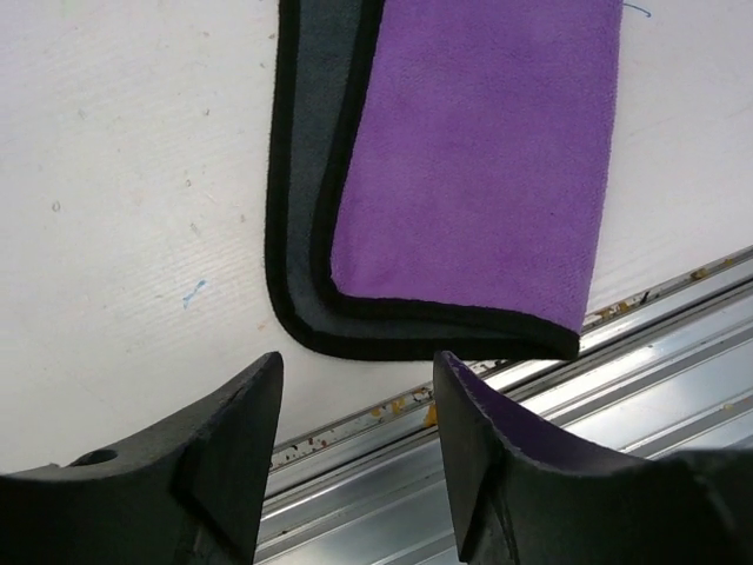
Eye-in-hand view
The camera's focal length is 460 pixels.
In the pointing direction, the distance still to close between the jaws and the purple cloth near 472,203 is 9.5 cm.
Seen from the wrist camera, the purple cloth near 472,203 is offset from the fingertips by 5.1 cm to the right.
